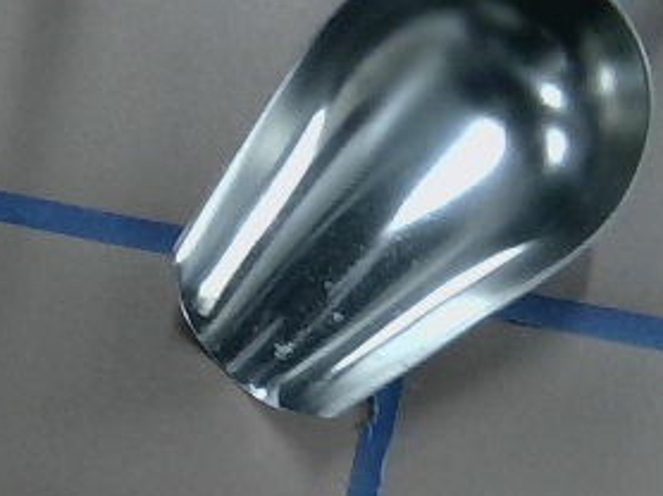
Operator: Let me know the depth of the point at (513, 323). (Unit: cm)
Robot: 34.9 cm
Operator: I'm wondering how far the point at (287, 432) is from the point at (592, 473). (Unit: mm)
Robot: 93 mm
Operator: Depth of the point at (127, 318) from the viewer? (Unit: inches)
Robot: 13.6 in
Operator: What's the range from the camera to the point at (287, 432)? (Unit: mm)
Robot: 341 mm
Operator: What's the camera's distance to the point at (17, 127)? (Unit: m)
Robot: 0.354 m
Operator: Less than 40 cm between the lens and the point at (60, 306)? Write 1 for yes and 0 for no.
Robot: 1
